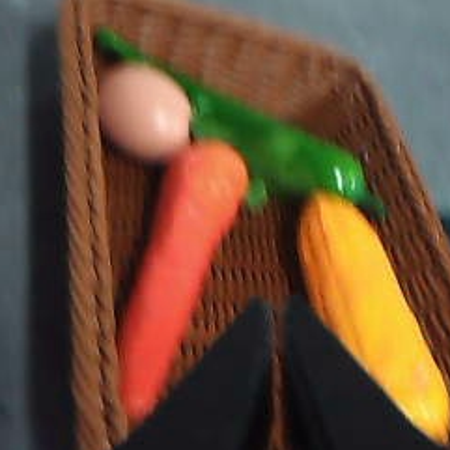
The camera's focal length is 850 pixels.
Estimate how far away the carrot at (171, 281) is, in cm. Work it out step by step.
Actual size ~ 2.9 cm
Edges: (138, 270), (202, 292)
Size in the image = sqrt((202 - 138)**2 + (292 - 270)**2) = 68 px
Distance from the camera = focal length * actual size / size in the image = 850 * 2.9 / 68 = 36.2 cm
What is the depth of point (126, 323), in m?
0.329
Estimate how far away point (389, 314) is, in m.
0.372
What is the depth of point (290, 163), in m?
0.442
